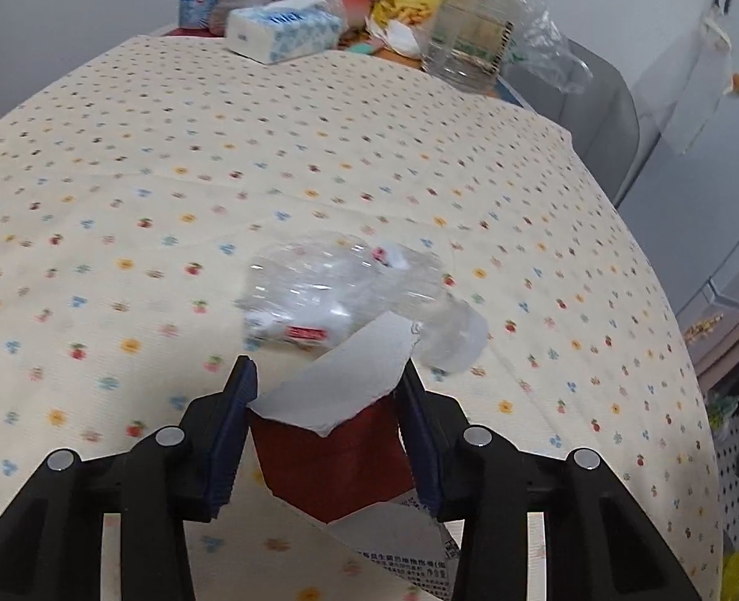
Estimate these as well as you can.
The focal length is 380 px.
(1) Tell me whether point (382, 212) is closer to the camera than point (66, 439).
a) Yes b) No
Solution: b) No
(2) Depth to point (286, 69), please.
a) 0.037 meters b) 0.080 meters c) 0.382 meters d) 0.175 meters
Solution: c) 0.382 meters
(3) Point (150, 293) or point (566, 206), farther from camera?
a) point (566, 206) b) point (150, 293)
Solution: a) point (566, 206)
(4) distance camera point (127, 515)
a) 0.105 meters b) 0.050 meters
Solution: b) 0.050 meters
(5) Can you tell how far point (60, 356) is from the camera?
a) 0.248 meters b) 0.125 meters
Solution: b) 0.125 meters
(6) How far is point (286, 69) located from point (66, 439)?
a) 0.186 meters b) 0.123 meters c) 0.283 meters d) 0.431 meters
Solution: d) 0.431 meters
